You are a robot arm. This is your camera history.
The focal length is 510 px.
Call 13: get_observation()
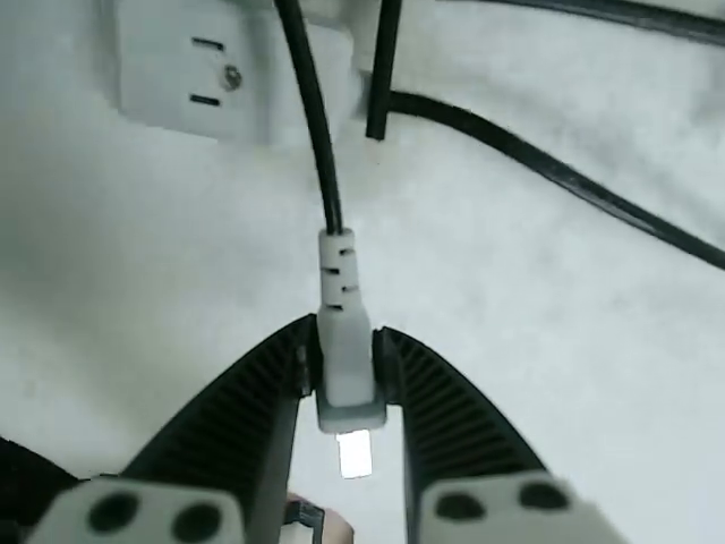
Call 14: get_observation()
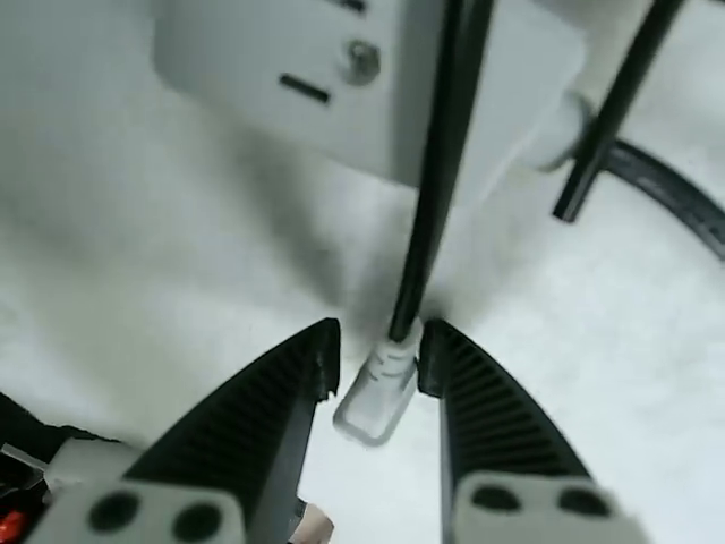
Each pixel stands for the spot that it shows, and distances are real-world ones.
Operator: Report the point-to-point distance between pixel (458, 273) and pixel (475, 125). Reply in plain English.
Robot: Going straight from pixel (458, 273) to pixel (475, 125) covers 1.9 in.
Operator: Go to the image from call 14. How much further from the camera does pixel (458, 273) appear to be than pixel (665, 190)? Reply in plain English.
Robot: Compared with pixel (665, 190), pixel (458, 273) is farther from the lens by 1.1 in.
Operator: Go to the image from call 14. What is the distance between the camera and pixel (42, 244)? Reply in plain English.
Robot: In camera coordinates, pixel (42, 244) has a depth of 5.4 in.
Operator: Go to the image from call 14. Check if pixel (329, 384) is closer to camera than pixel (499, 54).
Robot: no
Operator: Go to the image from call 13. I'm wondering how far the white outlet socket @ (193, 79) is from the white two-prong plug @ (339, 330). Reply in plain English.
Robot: The distance separating the white two-prong plug @ (339, 330) and the white outlet socket @ (193, 79) is roughly 2.7 in.
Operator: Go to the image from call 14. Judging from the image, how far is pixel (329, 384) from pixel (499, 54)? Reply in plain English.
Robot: The direct distance between pixel (329, 384) and pixel (499, 54) works out to 3.3 in.
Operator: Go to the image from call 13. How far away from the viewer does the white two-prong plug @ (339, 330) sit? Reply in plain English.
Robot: The distance between the lens and the white two-prong plug @ (339, 330) is 4.8 in.
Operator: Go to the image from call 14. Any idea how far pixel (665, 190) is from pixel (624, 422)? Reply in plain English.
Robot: As the crow flies, pixel (665, 190) to pixel (624, 422) is 3.0 in.
